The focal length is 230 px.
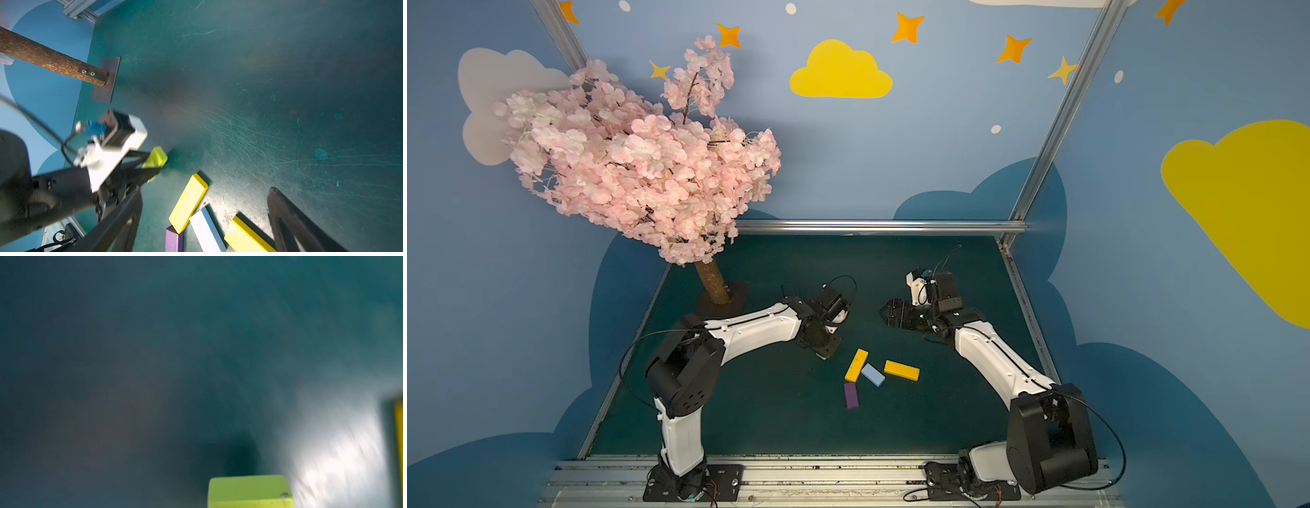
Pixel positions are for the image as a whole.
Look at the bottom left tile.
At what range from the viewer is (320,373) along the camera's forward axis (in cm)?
9.4

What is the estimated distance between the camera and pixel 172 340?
0.105m

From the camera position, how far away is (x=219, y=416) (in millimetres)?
104

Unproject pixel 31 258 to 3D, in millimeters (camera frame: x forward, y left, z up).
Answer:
(114, 67, 47)

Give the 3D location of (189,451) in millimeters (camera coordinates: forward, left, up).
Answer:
(109, 5, -31)

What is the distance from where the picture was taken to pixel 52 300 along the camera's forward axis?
0.376ft

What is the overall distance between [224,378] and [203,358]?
12mm

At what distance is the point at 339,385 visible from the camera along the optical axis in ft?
0.303

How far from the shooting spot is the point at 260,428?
0.102m

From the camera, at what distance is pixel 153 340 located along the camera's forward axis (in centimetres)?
10.7

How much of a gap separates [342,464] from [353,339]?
54 mm

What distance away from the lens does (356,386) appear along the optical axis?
0.091 meters

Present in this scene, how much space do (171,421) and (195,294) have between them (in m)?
0.053

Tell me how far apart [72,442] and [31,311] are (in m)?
0.056

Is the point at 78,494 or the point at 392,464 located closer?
the point at 392,464

